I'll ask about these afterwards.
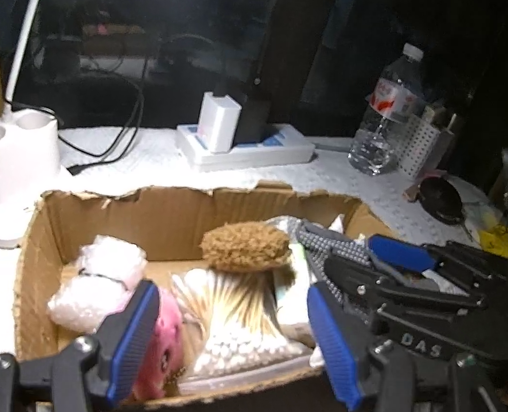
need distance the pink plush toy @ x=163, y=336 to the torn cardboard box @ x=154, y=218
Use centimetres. 9.3 cm
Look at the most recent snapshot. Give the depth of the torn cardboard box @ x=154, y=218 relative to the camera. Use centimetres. 19.6 cm
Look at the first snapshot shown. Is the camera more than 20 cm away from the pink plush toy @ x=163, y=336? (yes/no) no
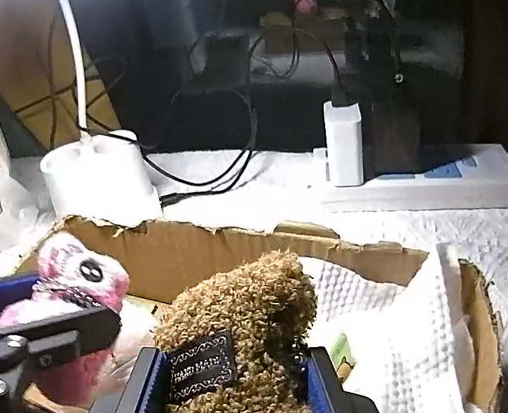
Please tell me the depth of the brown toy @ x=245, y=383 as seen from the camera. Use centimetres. 10.1 cm
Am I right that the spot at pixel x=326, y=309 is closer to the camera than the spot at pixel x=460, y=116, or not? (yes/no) yes
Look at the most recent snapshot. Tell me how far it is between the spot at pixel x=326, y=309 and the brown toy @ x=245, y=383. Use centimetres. 12.0 cm
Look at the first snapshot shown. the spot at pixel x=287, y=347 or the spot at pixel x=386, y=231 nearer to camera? the spot at pixel x=287, y=347
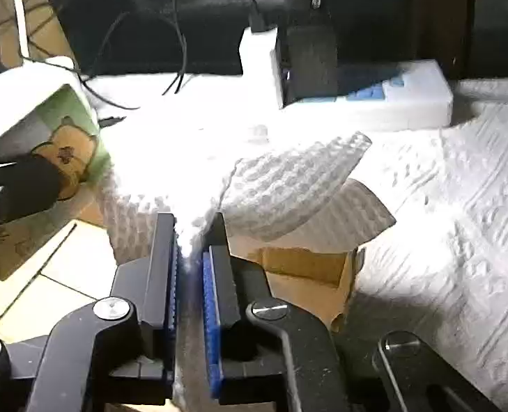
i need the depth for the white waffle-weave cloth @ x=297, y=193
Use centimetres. 13.0 cm
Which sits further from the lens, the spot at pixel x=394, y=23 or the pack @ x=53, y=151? the spot at pixel x=394, y=23
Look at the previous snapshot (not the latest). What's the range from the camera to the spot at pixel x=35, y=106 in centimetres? 45.5 cm
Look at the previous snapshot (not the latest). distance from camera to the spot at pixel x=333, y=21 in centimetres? 39.6 cm
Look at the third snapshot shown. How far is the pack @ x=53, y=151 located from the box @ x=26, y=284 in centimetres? 18.0 cm
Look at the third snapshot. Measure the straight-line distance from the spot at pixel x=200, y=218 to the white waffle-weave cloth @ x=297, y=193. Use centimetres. 3.1 cm
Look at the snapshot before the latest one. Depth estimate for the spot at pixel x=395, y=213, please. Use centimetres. 34.3 cm
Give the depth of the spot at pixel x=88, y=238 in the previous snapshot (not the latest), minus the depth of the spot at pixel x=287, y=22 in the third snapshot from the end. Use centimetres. -12.6 cm
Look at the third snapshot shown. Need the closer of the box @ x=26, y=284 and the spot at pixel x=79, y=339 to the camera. the spot at pixel x=79, y=339
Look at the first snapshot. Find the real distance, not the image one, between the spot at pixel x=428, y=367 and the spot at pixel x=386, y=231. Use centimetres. 18.0 cm
